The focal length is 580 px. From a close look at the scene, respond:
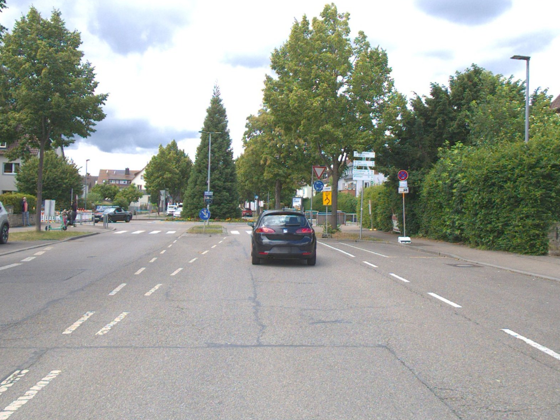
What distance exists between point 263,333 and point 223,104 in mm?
49431

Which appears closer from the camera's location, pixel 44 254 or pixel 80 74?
pixel 44 254

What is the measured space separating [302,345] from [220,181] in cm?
4720

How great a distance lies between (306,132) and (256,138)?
4714 cm

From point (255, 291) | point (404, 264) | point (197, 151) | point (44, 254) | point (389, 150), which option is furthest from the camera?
point (197, 151)

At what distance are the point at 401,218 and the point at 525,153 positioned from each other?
39.5 feet

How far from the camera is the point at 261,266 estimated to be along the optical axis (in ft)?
49.3

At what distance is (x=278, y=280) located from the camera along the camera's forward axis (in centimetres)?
1225

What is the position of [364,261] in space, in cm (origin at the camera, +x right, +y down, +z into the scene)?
(244, 143, 1681)

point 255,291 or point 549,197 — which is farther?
point 549,197

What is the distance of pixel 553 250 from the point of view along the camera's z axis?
17806 millimetres

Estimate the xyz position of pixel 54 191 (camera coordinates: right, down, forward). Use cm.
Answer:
(-2347, -179, 5941)

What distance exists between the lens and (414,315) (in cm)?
857

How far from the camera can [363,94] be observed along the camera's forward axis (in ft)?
93.3

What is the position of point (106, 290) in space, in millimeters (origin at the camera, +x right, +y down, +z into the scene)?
(-3156, 1390, 10437)

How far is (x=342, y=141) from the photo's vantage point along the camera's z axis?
2736cm

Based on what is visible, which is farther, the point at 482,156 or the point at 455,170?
the point at 455,170

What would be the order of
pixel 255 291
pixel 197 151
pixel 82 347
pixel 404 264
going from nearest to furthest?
pixel 82 347, pixel 255 291, pixel 404 264, pixel 197 151

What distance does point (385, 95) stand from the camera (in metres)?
29.6

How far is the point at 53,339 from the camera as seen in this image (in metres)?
6.63

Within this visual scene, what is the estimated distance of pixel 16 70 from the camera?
25375 mm

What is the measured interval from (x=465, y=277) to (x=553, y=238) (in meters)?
6.14

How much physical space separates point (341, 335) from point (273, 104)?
2176 centimetres
